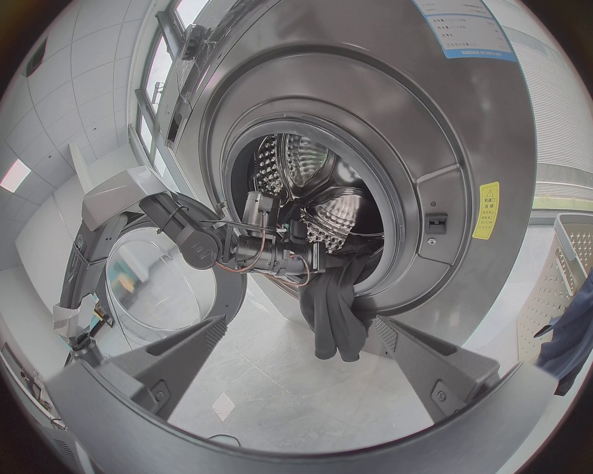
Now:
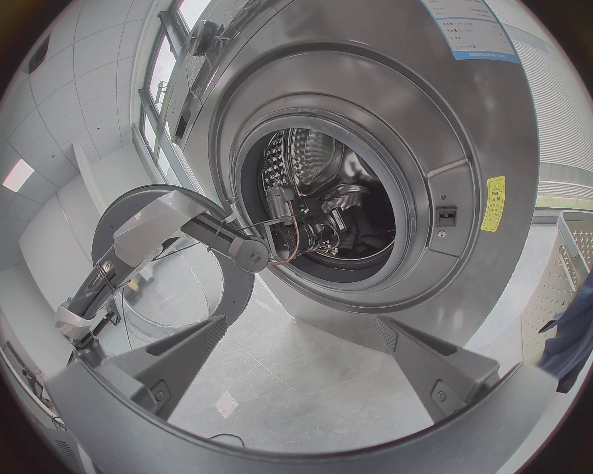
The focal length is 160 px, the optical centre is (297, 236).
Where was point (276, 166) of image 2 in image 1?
[269, 168]
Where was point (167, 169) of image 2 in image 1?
[164, 170]
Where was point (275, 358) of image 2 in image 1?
[269, 361]
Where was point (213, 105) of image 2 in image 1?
[203, 109]
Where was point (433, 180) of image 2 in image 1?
[422, 187]
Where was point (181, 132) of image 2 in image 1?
[173, 135]
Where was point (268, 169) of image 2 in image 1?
[261, 172]
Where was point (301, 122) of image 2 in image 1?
[287, 127]
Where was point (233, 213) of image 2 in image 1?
[225, 217]
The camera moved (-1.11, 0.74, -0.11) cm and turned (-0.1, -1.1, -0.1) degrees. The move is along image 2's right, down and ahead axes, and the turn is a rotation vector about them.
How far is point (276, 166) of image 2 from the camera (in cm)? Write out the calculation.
In image 1: (269, 168)
Lens distortion: small
Corrected for the turn = (269, 168) rotated by (0.1, 1.1, 0.1) degrees = (272, 168)
Disparity in x = 272 - 276 = -4 px, too small to triangulate
Depth ~ 29.1 cm
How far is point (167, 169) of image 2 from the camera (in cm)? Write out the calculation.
In image 1: (164, 170)
Lens distortion: too large to triangulate
Depth ~ 219.0 cm
